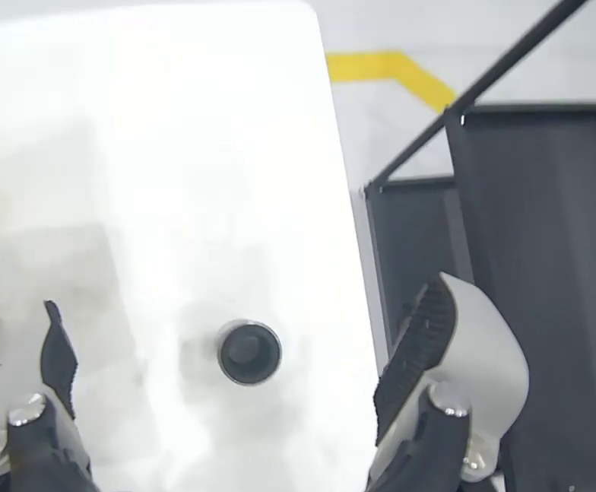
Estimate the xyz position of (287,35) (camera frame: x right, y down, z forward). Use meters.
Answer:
(-0.015, -0.236, 0.425)

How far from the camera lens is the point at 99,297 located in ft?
1.06

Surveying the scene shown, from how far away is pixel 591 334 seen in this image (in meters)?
0.69

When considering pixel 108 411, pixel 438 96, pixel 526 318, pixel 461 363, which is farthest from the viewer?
pixel 438 96

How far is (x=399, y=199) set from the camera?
1.09 meters

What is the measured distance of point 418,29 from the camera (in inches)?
49.99

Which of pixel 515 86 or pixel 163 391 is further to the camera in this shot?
pixel 515 86

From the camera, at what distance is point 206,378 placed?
0.34 m

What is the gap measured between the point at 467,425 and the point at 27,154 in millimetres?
419

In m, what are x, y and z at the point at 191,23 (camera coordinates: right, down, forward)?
(-0.118, -0.245, 0.401)

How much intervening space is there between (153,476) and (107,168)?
12.09 inches

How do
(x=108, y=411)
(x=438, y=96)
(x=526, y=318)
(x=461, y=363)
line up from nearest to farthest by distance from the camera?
(x=461, y=363)
(x=108, y=411)
(x=526, y=318)
(x=438, y=96)

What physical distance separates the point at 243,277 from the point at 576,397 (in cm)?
67.4

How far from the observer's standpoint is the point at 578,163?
0.77m

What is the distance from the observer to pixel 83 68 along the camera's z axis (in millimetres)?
361

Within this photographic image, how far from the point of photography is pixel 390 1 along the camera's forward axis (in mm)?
1266

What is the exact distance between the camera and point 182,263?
348 mm

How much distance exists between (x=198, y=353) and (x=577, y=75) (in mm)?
1669

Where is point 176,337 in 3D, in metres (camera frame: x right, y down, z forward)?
(-0.121, 0.088, 0.334)

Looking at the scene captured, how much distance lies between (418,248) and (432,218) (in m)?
0.10

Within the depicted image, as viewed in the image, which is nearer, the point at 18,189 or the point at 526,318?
the point at 18,189

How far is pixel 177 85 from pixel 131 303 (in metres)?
0.23
